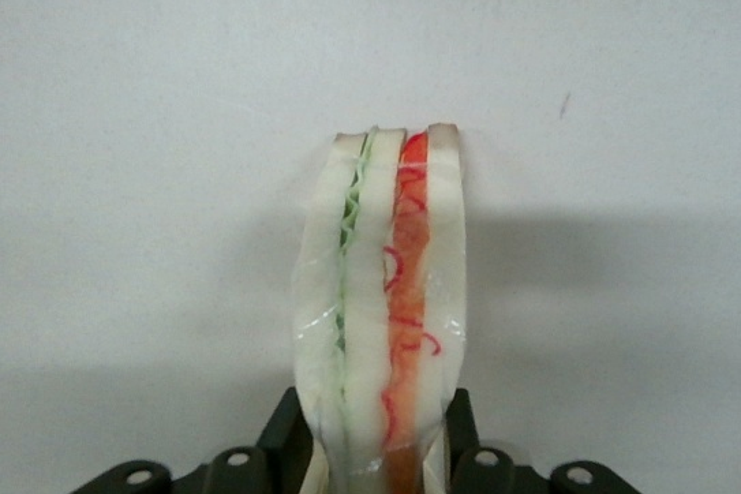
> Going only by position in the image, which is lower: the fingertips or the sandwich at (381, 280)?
The fingertips.
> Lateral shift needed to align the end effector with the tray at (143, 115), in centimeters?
Left 8.8 cm.
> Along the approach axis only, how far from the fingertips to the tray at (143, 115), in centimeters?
4.6 cm.
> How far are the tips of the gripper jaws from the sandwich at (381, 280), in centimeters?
4.6 cm.
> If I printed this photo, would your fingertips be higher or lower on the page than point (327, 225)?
Lower.
